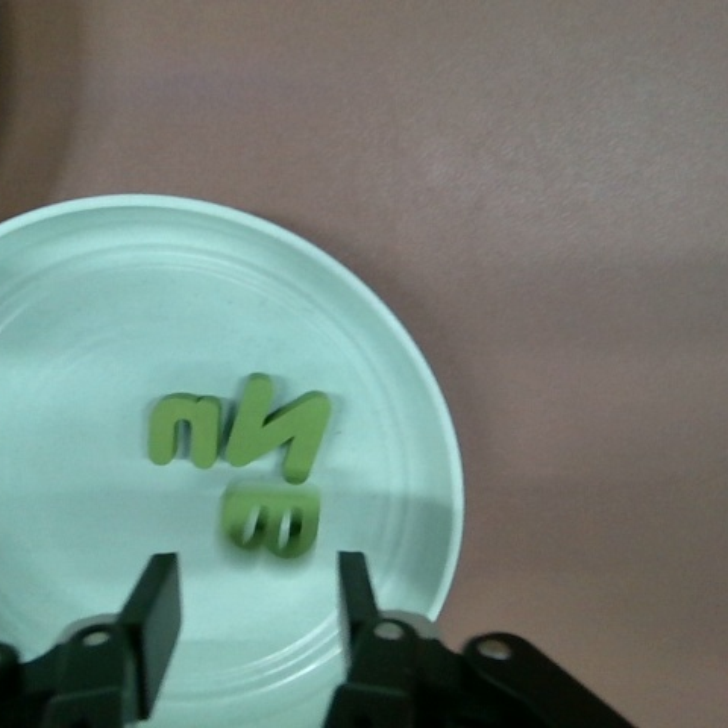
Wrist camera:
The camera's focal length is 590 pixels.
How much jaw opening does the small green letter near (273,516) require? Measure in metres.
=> 0.022 metres
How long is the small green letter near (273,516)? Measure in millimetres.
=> 33 millimetres
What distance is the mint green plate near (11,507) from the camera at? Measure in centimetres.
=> 21.4 centimetres
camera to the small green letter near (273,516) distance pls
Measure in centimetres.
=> 20.5 centimetres
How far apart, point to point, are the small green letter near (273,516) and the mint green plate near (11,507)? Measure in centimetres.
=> 9.7 centimetres
